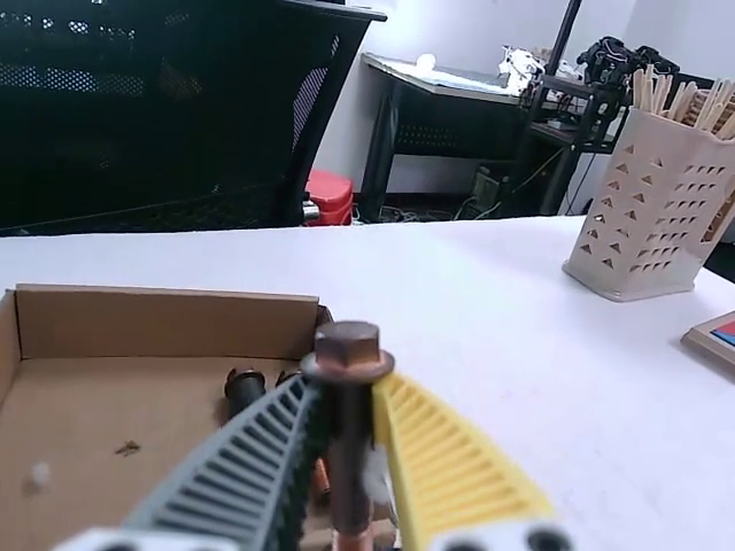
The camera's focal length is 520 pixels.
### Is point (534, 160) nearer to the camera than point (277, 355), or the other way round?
That's point (277, 355).

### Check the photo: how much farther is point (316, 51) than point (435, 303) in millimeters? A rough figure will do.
Point (316, 51) is 223 mm farther back.

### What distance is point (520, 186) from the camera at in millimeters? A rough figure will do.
Depth: 2137 mm.

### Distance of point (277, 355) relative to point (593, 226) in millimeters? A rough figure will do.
Estimated: 333 mm.

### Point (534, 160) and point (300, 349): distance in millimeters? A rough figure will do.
About 1996 mm.

